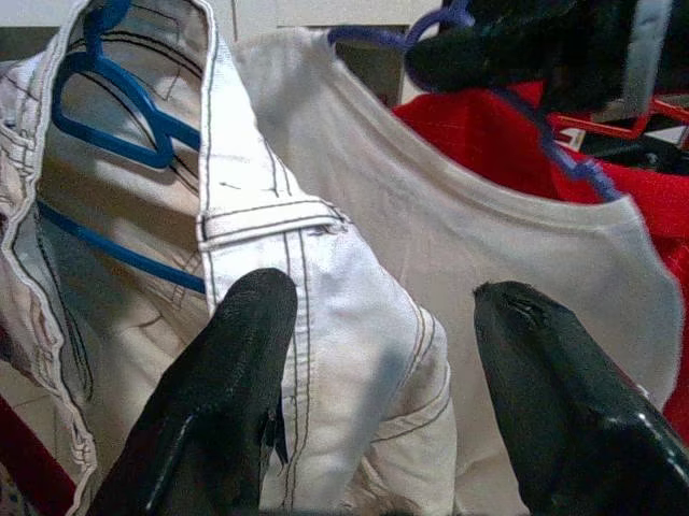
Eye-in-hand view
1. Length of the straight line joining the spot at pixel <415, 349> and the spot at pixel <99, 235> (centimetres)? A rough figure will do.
15 cm
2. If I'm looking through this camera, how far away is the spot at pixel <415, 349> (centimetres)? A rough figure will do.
15 cm
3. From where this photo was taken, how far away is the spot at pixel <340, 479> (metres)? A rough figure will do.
0.16 m
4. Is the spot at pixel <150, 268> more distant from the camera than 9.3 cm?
yes
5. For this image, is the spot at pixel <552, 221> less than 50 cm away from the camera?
yes
